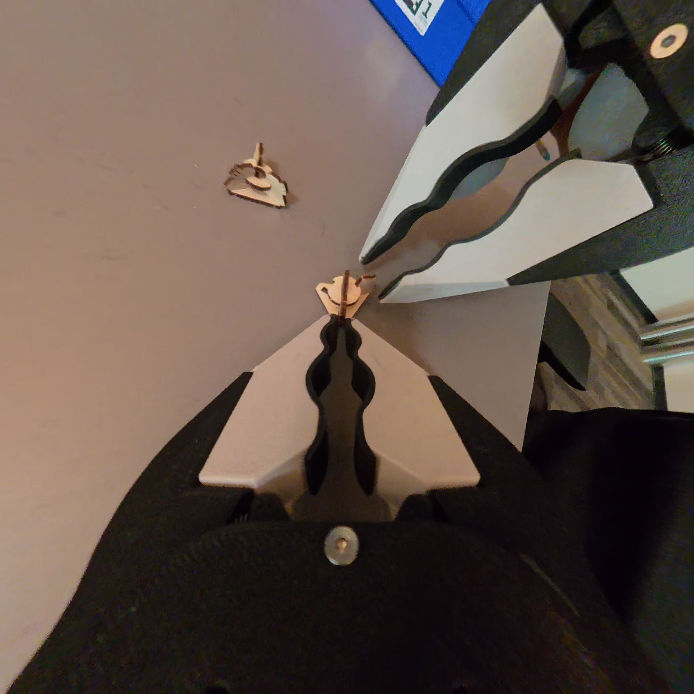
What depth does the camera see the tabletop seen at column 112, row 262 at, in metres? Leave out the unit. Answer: 0.12
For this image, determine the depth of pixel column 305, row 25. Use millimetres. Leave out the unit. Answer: 226
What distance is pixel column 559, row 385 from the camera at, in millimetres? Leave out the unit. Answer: 1585
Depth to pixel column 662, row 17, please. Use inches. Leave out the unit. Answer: 3
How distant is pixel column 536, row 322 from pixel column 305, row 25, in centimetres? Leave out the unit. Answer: 31
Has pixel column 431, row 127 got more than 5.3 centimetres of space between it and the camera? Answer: Yes.
